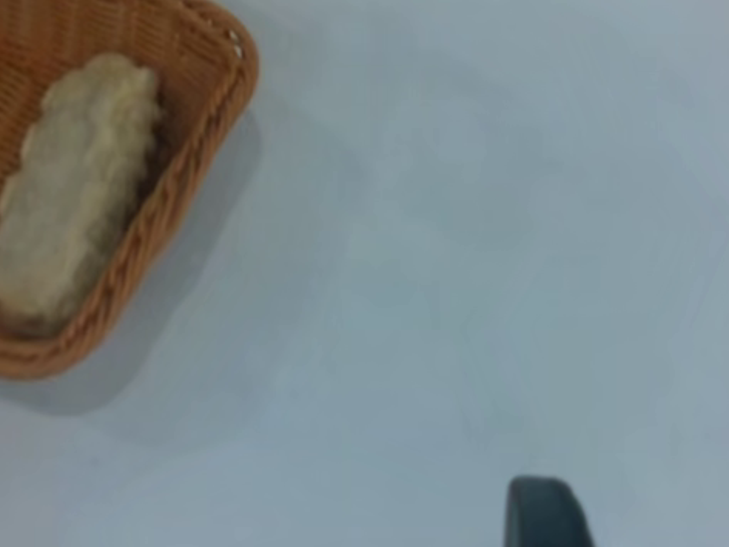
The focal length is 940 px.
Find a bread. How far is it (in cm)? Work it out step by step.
Pixel: (68, 201)
Opposite edges: (15, 329), (124, 58)
Apparent size = sqrt((124 - 15)**2 + (329 - 58)**2) = 292 px
True size ~ 14.8 cm
Depth = focal length * true size / apparent size = 940 * 14.8 / 292 = 47.6 cm
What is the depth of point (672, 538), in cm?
49.1
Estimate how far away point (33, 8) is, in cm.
48.6
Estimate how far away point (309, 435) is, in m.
0.485
